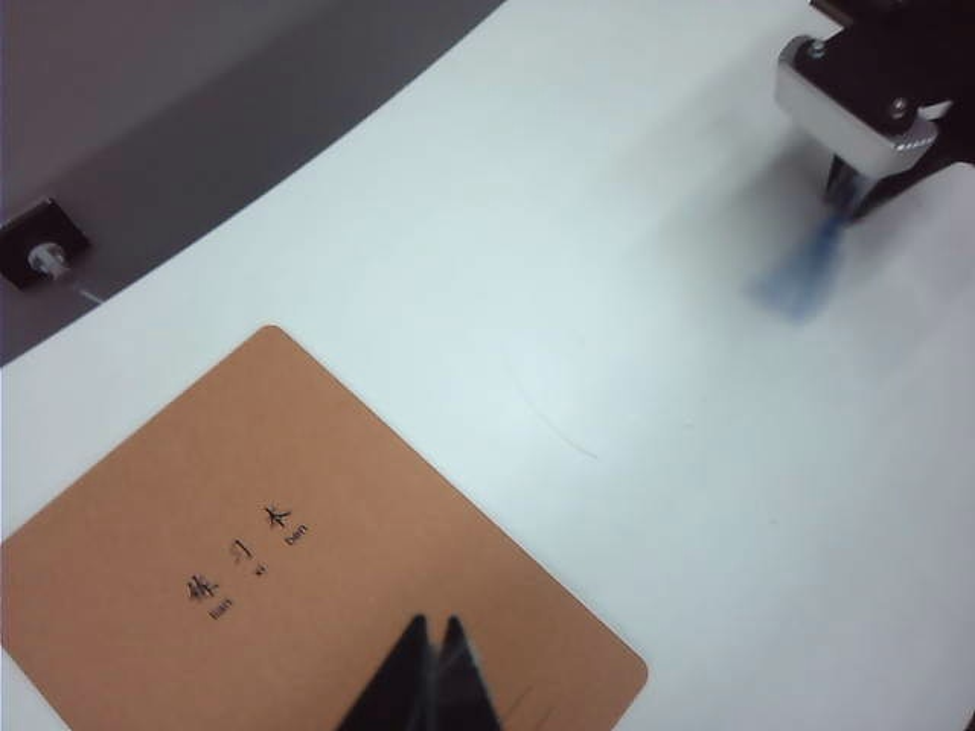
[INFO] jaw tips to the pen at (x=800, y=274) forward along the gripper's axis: 31.0 centimeters
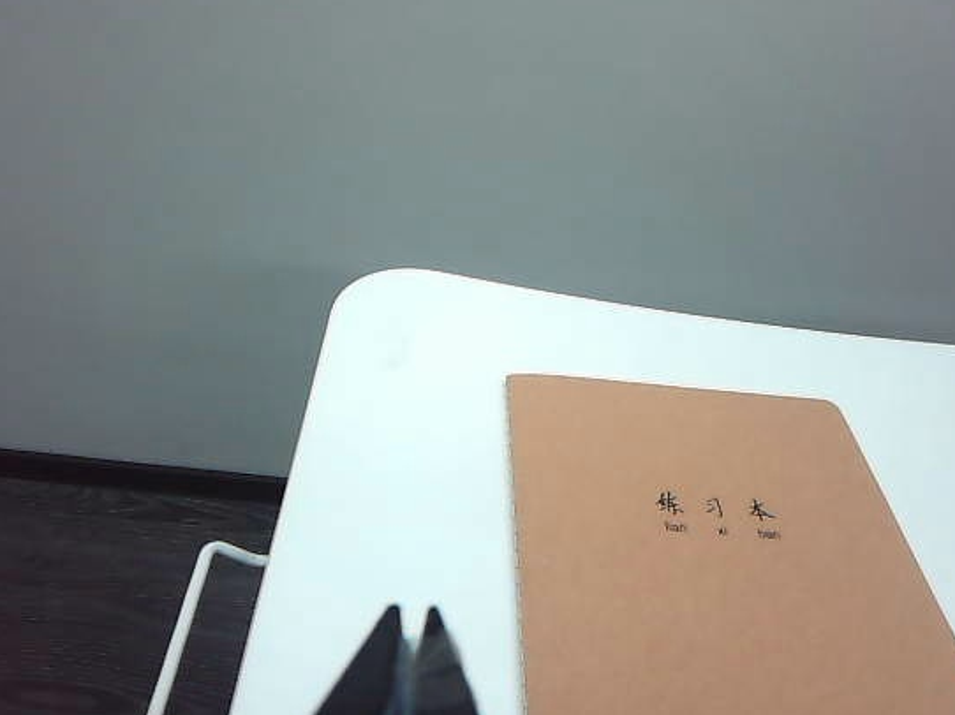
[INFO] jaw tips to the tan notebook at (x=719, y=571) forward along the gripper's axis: 18.1 centimeters
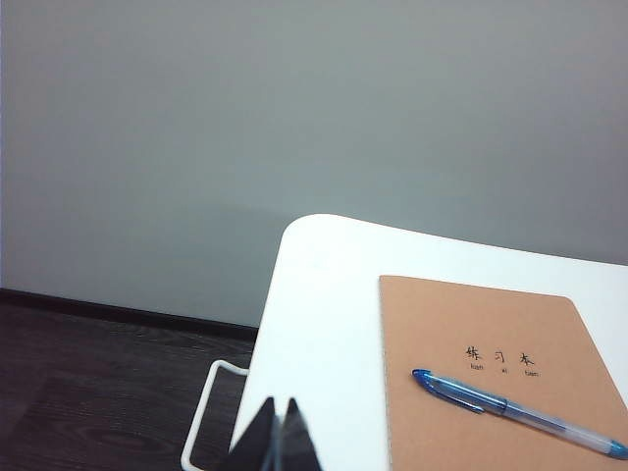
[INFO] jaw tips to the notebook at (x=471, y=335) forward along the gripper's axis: 22.2 centimeters
